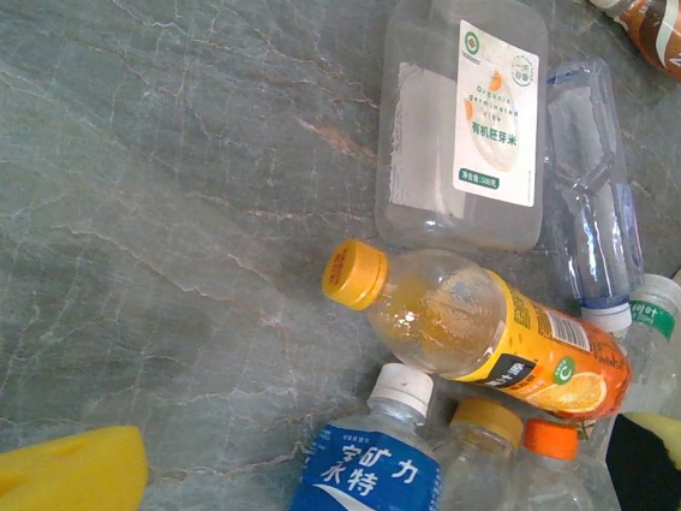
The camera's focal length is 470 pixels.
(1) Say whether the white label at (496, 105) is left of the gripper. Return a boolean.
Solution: False
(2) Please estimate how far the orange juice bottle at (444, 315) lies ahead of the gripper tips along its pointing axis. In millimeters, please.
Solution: About 120 millimeters
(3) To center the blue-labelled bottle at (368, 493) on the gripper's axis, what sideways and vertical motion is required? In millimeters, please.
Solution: 3 millimeters to the left / 103 millimeters down
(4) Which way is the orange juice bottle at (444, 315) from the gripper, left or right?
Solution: Right
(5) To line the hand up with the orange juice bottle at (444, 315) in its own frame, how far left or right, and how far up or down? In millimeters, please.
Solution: 32 millimeters to the right / 46 millimeters down
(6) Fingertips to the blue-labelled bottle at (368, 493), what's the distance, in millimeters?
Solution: About 123 millimeters
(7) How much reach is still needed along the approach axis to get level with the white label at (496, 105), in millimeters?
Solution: About 191 millimeters
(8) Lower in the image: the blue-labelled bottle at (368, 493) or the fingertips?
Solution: The blue-labelled bottle at (368, 493)
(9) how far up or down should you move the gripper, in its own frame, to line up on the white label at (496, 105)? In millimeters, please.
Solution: 39 millimeters up
